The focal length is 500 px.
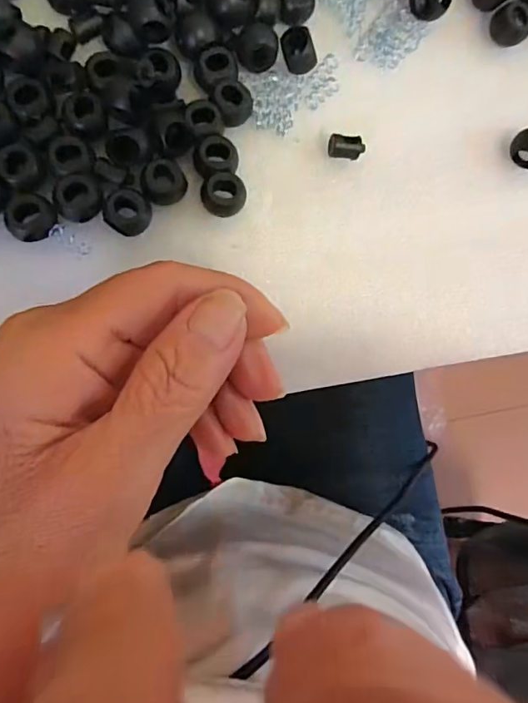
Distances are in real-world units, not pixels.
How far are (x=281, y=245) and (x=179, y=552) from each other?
0.19 meters

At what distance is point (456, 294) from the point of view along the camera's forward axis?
21.5 centimetres

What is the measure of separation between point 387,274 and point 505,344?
0.203 feet

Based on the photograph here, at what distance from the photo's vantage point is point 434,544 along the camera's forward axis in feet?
1.31

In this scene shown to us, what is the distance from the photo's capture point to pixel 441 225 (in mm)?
215

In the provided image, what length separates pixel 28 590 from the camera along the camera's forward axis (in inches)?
4.57

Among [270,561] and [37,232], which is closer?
[37,232]

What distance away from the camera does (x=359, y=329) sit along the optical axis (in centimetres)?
20.8

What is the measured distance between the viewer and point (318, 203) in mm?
206

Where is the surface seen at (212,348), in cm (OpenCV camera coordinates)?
(-1.4, -0.1, 13.3)

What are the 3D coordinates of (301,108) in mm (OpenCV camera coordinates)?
(16, -103, 204)

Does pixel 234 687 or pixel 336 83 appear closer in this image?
pixel 336 83

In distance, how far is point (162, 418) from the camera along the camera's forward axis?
125 millimetres

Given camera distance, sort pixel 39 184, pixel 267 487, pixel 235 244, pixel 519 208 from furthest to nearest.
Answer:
pixel 267 487, pixel 519 208, pixel 235 244, pixel 39 184

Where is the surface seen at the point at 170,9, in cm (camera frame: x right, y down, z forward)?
(-3.6, -13.0, 18.0)

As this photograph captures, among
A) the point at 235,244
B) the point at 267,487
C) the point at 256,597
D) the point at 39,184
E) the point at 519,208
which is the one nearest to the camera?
the point at 39,184

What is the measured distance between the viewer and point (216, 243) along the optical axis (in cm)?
19.9

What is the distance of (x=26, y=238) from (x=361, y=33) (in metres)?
0.17

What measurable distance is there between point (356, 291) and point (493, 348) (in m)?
0.07

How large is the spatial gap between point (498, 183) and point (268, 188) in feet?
0.35

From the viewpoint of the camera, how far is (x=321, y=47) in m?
0.20

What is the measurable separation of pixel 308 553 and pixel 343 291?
17.3 cm

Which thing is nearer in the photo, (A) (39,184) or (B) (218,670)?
(A) (39,184)
